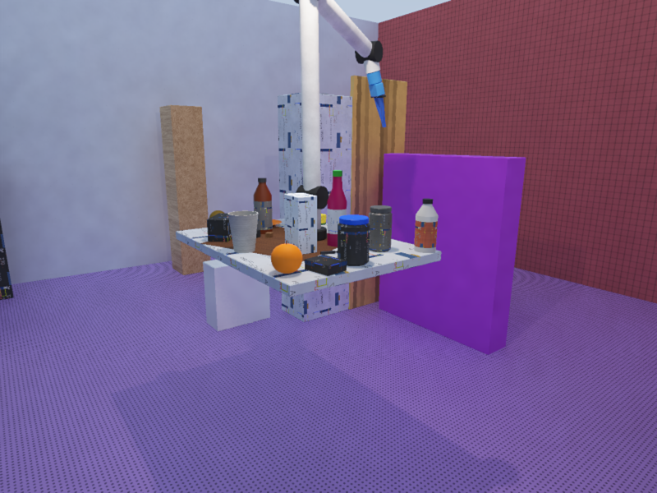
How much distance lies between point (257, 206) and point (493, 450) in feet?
4.207

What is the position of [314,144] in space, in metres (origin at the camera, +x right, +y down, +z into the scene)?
(-0.045, -0.320, 1.378)

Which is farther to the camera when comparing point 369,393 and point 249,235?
point 369,393

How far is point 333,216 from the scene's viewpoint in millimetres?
1342

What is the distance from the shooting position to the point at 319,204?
141.8 cm

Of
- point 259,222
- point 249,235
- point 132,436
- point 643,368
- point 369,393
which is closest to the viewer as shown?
point 249,235

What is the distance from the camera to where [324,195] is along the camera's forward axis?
4.706ft

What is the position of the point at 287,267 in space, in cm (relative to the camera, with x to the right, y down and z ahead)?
(-9.7, 5.0, 105.4)

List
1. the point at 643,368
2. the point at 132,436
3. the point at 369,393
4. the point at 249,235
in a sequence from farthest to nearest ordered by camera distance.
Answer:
the point at 643,368
the point at 369,393
the point at 132,436
the point at 249,235

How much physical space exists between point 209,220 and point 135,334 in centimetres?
161.6

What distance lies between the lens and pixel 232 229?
126.4 cm

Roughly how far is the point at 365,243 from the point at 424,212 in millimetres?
242

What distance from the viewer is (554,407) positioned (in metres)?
1.966

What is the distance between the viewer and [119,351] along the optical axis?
2.461 metres

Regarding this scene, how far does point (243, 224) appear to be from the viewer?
124.9 centimetres

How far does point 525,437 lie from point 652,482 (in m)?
0.415

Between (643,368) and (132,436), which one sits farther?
(643,368)

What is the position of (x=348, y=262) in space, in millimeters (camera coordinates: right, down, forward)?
(52, 42, 1145)

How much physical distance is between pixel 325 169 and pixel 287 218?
4.904 ft

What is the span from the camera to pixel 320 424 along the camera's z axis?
6.026 feet

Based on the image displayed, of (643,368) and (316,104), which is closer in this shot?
(316,104)

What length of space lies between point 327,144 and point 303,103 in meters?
1.370

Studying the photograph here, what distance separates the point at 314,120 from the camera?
4.463ft
